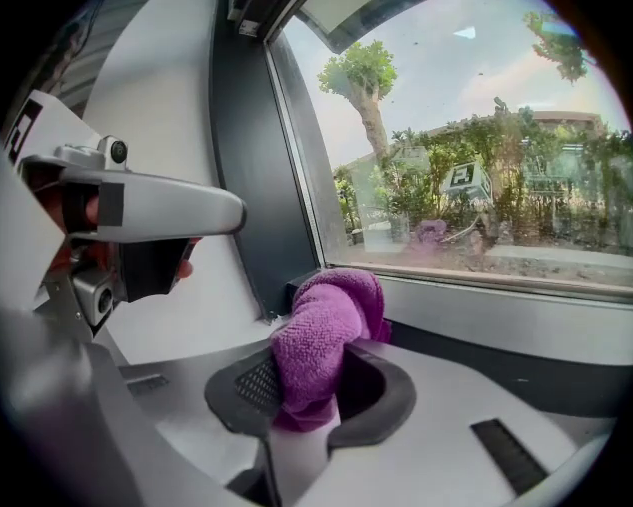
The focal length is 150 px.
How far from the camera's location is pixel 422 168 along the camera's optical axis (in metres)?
0.122

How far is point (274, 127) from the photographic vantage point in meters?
0.203

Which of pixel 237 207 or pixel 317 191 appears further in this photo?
pixel 317 191

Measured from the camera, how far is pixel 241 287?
228mm

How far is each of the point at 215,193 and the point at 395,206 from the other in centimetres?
17.1

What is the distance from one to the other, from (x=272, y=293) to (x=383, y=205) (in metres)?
0.195

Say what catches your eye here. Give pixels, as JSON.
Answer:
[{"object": "cloth", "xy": [320, 338]}]

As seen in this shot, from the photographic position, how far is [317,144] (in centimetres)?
21.1

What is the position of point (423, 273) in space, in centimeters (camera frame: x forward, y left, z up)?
(13.7, -11.1, -2.0)

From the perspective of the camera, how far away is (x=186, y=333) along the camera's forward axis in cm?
17.4

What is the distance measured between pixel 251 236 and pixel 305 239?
0.089 metres

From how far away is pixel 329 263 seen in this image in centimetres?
25.4

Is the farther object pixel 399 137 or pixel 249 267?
pixel 249 267

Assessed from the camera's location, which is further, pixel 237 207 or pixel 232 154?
pixel 232 154

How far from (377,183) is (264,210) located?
0.155m

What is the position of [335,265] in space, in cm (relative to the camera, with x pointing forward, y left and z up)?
(24.6, -3.1, -2.0)

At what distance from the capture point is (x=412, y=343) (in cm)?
8.4

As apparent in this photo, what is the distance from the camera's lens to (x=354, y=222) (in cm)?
20.9
